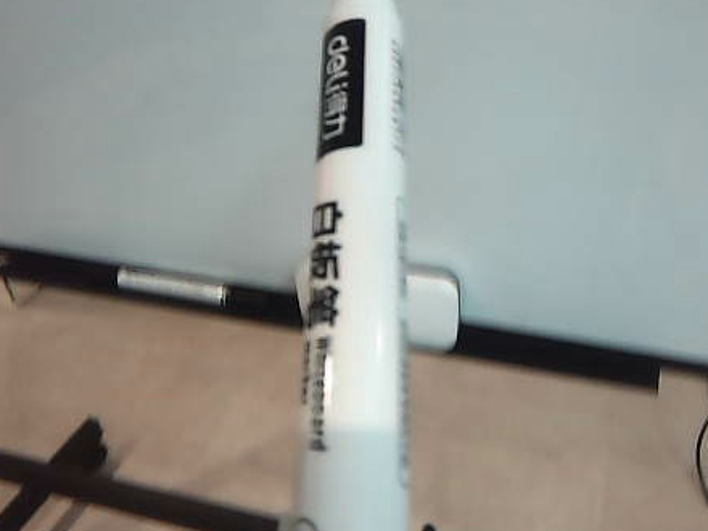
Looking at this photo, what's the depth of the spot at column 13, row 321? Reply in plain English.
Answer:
The spot at column 13, row 321 has a depth from the camera of 1.85 m.
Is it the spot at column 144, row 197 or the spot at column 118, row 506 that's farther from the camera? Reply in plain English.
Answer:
Between the spot at column 144, row 197 and the spot at column 118, row 506, the greater distance from the camera belongs to the spot at column 118, row 506.
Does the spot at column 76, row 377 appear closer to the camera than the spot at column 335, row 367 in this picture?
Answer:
no
